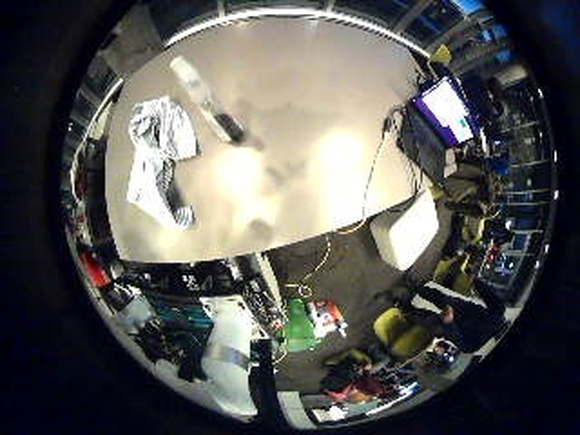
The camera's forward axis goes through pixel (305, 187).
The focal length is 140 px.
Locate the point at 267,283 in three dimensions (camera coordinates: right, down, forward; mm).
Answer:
(-241, 571, 630)

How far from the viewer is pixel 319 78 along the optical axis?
388mm

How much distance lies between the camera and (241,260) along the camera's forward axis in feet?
1.991

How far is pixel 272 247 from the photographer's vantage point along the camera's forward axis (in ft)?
1.071

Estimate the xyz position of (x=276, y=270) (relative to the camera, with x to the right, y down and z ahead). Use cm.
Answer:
(-28.3, 74.4, 99.0)

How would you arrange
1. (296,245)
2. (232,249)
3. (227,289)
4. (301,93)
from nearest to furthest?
(232,249) < (301,93) < (227,289) < (296,245)

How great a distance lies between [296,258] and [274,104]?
3.609 ft

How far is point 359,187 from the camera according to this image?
39.0cm

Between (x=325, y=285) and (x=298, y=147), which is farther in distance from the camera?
(x=325, y=285)

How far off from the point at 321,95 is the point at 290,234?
42.2 centimetres

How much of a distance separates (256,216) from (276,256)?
86.7 cm

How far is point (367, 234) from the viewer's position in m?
1.208

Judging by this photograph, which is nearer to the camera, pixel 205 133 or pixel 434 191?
pixel 205 133

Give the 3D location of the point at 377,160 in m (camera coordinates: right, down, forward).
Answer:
(0.219, -0.069, 0.411)

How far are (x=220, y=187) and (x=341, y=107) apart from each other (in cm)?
42.3

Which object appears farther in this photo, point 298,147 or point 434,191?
point 434,191

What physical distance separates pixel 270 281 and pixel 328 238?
23.57 inches

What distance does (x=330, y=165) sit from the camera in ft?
1.227

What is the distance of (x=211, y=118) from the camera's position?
7.59 inches

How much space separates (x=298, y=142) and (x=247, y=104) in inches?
7.36

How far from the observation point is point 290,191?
1.135 ft

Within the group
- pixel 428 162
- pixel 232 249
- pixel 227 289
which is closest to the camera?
pixel 232 249

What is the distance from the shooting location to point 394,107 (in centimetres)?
45.1
